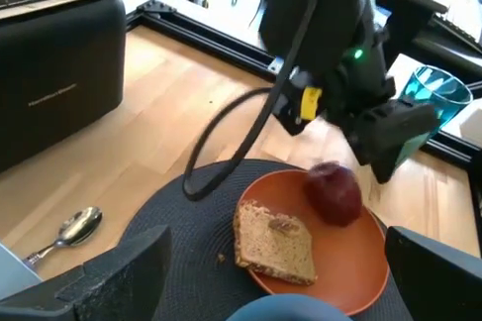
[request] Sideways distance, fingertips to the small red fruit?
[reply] Roughly 4 inches right for the small red fruit.
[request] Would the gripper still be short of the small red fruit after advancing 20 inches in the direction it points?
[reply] no
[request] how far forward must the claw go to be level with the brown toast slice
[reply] 9 inches ahead.
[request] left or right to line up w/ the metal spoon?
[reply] Left!
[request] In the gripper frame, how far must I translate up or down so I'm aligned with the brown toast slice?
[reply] I'd say 5 inches down.
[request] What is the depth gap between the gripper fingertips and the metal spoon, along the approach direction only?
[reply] Estimated 8 inches.
